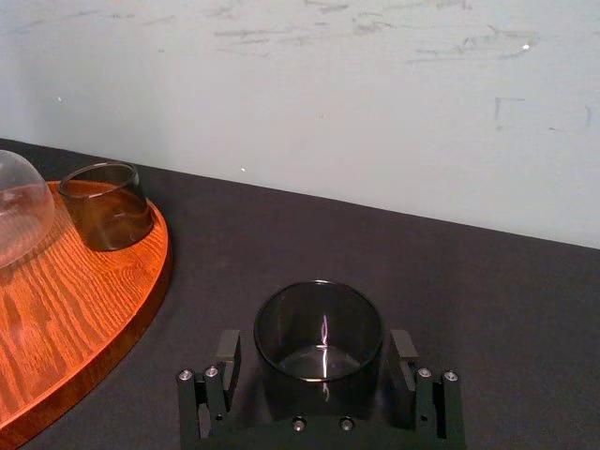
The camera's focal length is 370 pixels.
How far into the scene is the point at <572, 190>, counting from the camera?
30.6 centimeters
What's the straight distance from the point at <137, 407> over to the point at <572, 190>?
36.3 centimeters
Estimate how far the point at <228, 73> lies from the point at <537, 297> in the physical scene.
34.8 centimeters
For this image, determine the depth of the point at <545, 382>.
21.5 centimeters
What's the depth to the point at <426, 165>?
34.7 centimeters
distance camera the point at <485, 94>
29.6 centimeters
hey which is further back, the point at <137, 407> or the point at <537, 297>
the point at <537, 297>
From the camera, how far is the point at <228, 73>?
38.3 centimeters
